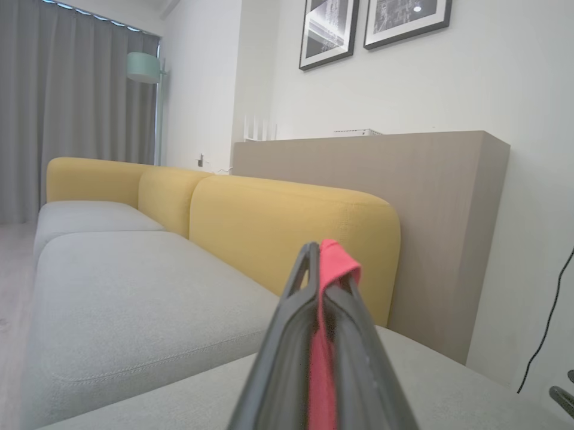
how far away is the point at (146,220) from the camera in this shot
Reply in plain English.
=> Close to 71.7 inches.
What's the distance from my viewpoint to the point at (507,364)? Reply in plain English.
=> 34.4 inches, roughly.
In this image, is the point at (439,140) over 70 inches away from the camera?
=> no
